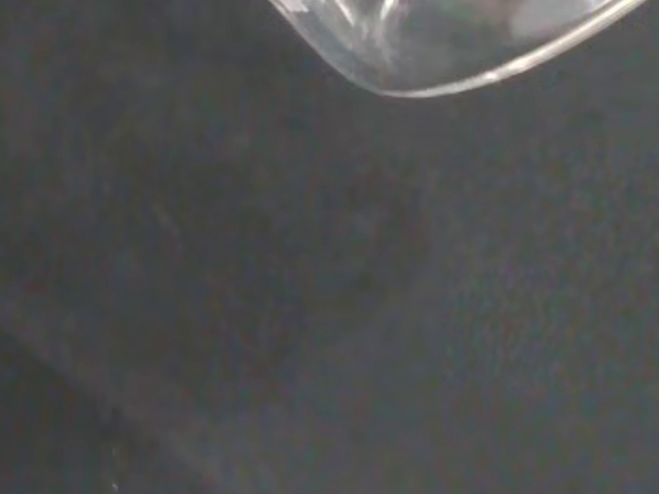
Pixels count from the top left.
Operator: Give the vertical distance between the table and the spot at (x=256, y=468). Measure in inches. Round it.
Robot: About 0 inches.
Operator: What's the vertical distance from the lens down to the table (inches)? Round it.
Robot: About 10 inches.
